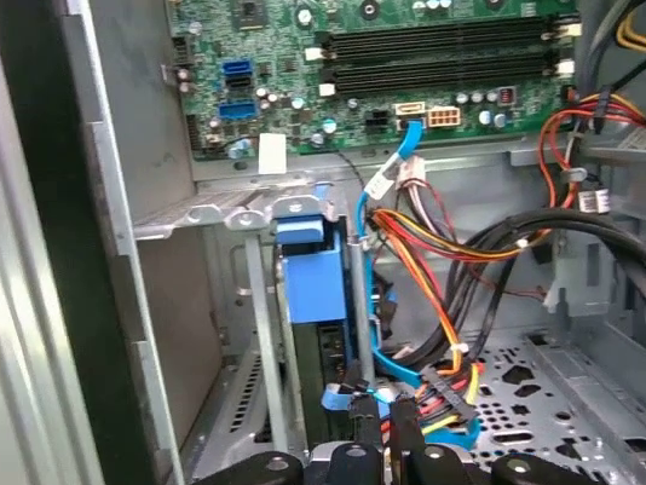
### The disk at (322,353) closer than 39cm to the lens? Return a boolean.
True

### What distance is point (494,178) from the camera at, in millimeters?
Point (494,178) sits about 325mm away.

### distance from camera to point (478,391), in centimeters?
Approximately 29.4cm.

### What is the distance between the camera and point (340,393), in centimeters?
17.8cm from the camera.

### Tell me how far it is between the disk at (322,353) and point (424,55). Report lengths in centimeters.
Approximately 20.0cm.

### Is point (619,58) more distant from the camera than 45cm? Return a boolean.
False

